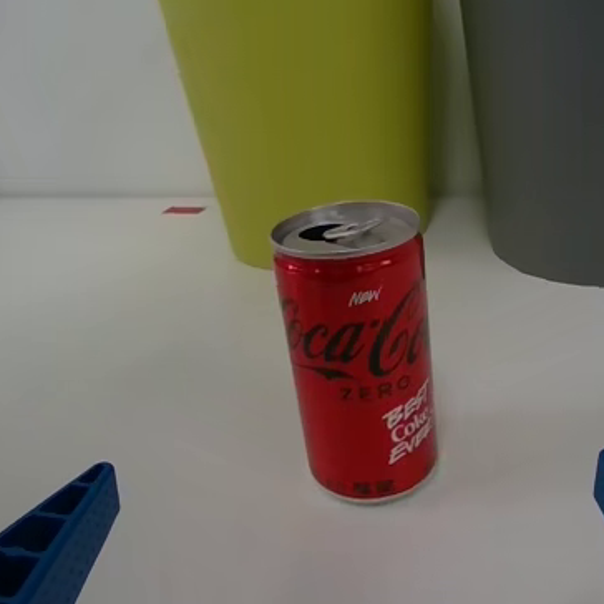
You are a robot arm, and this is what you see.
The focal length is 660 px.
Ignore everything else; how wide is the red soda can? 4.8 centimetres
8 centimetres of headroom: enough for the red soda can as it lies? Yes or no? no
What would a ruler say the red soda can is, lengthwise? 11.0 centimetres
